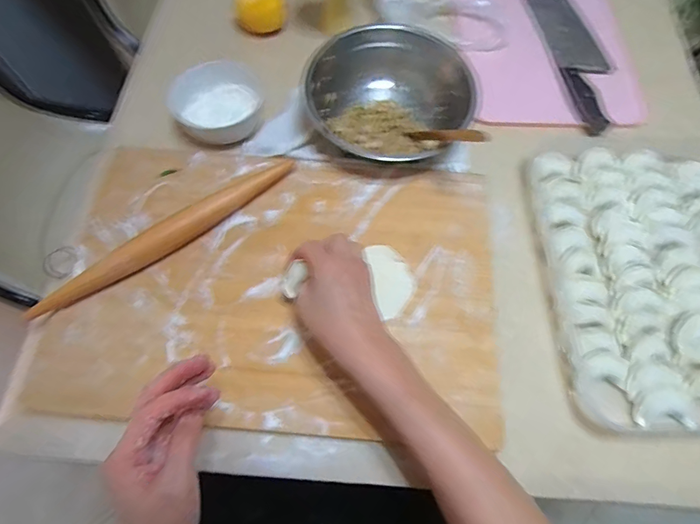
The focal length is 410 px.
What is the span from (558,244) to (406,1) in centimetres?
42.9

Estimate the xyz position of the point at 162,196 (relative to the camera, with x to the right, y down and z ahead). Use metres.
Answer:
(-0.225, -0.078, 0.485)

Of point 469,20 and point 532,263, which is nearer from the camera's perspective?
point 532,263

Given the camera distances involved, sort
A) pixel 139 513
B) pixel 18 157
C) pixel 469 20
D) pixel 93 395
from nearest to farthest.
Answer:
pixel 139 513, pixel 93 395, pixel 469 20, pixel 18 157

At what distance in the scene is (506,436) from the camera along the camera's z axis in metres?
0.39

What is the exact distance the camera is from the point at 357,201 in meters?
0.48

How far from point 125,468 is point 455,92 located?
0.51 m

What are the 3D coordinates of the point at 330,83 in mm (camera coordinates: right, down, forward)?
(-26, -233, 529)

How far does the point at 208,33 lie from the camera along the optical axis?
2.167ft

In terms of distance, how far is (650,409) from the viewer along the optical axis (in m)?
0.40

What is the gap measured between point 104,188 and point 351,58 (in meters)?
0.35

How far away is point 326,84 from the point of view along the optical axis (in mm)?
525

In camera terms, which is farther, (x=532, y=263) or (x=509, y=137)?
(x=509, y=137)

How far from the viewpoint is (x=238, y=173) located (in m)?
0.49

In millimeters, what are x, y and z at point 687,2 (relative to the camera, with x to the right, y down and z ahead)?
(791, -608, 951)

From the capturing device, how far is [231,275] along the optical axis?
1.468 feet

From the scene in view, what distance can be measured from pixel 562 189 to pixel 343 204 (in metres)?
0.27

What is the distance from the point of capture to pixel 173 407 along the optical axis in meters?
0.28

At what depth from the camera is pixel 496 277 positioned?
0.45 metres

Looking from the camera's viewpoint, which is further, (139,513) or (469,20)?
(469,20)

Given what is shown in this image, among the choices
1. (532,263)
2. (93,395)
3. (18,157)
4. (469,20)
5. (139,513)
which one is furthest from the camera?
(18,157)

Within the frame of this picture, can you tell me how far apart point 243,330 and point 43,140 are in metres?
0.67

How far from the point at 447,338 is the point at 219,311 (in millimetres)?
241
